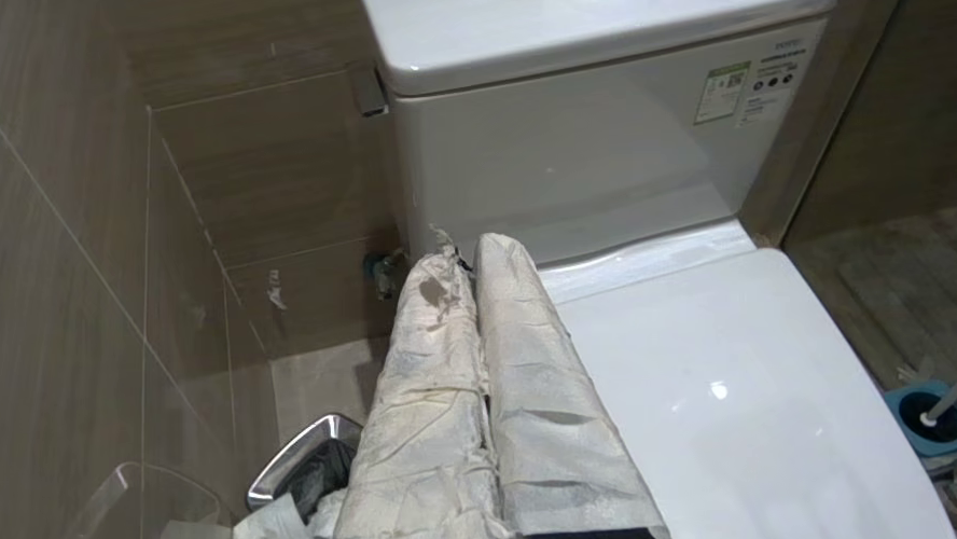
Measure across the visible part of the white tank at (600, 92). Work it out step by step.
Actual size ≈ 40.3 cm
Endpoints: (397, 131), (813, 53)
Size in the image = √((813 - 397)² + (131 - 53)²) = 423 px
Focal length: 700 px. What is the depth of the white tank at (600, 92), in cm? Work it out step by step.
Distance = focal length · actual size / size in the image = 700 · 40.3 / 423 = 66.7 cm
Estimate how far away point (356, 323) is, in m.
1.29
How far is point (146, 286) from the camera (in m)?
0.67
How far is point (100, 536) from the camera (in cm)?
44.8
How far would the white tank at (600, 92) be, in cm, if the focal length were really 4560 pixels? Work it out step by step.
Distance = focal length · actual size / size in the image = 4560 · 40.3 / 423 = 434.4 cm
